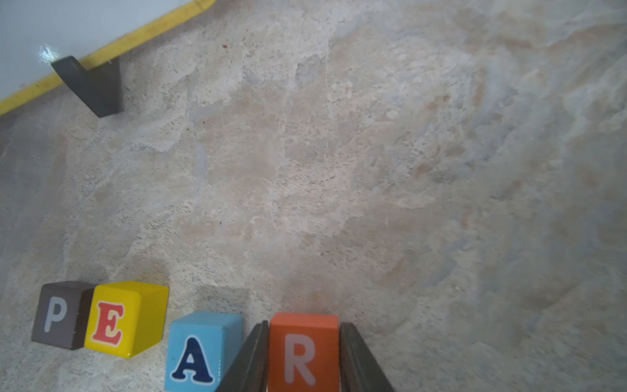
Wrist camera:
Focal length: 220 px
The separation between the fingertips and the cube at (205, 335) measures 0.048 meters.
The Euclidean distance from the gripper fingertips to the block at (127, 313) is 0.093 meters.
